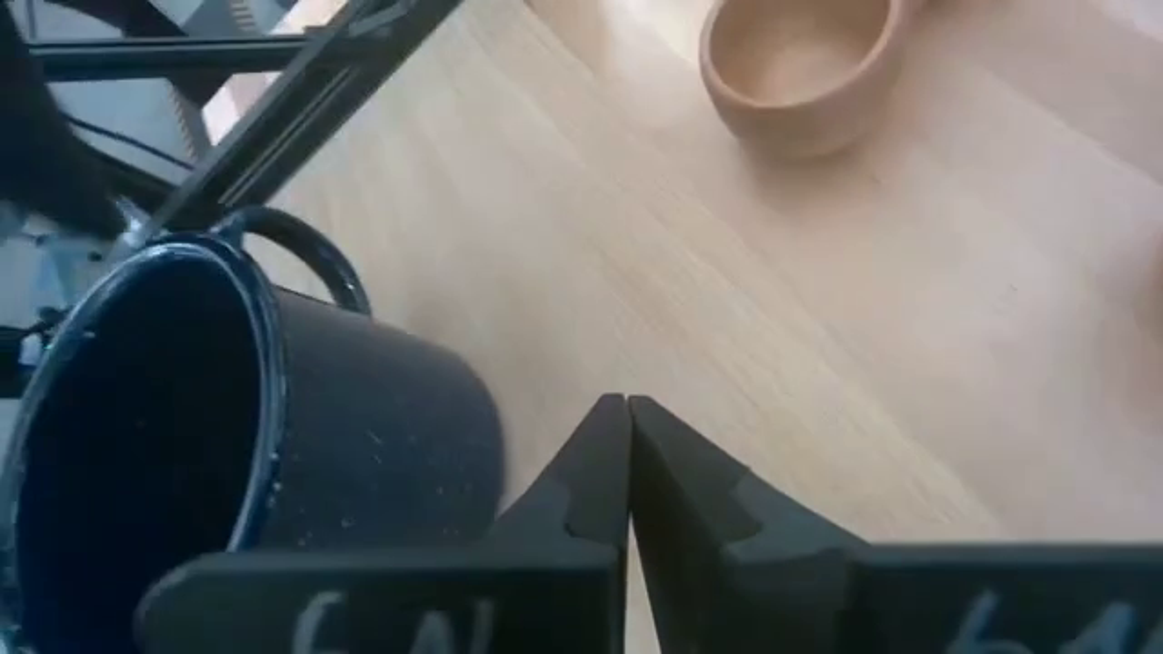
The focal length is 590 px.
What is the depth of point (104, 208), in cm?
16.2
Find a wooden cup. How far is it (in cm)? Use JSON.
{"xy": [796, 55], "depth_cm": 31.0}
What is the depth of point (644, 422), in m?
0.090
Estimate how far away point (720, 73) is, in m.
0.289
